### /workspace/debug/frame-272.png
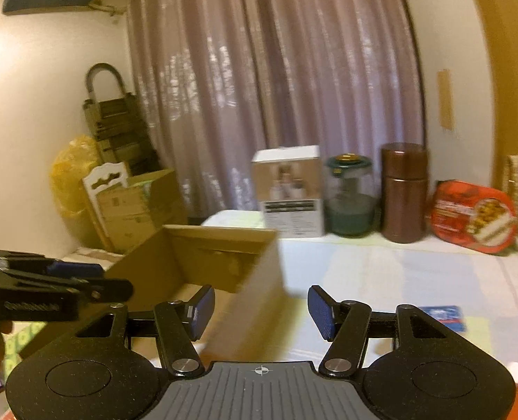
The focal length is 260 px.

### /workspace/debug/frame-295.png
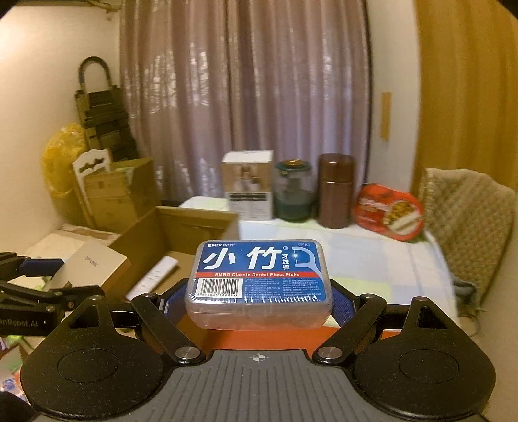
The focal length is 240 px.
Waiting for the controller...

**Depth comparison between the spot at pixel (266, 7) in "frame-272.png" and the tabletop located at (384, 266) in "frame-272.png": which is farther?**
the spot at pixel (266, 7) in "frame-272.png"

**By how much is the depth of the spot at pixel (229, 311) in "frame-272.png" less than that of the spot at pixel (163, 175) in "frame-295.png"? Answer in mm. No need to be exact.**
1657 mm

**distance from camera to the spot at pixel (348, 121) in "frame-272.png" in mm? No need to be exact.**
1255 mm

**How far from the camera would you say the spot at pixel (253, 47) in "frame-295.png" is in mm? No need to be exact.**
1200 mm

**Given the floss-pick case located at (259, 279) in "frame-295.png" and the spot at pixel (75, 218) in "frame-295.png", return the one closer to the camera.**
the floss-pick case located at (259, 279) in "frame-295.png"

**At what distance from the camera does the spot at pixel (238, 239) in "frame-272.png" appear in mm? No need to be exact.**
378 mm

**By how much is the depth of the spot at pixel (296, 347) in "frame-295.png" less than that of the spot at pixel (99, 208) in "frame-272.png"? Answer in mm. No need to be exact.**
863 mm

